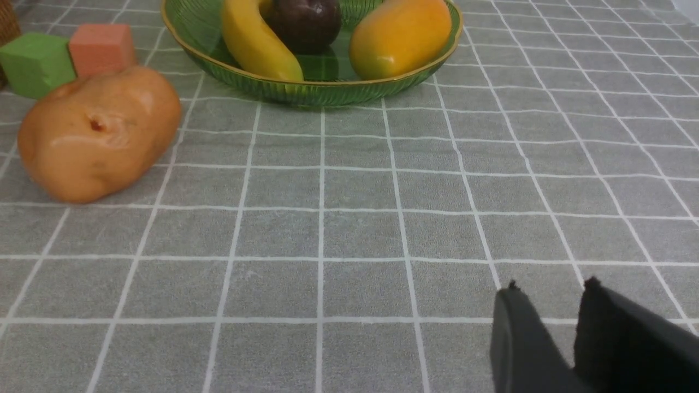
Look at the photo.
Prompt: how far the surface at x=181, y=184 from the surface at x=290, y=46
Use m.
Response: roughly 0.176 m

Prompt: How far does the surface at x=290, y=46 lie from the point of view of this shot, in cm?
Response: The surface at x=290, y=46 sits about 42.5 cm away.

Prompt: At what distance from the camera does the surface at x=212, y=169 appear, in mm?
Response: Approximately 323 mm.

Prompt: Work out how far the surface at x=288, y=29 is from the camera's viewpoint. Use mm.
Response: Its depth is about 412 mm.

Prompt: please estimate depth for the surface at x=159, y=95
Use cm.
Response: Depth: 29.8 cm.

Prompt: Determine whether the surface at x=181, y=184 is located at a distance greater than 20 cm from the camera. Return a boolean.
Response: true

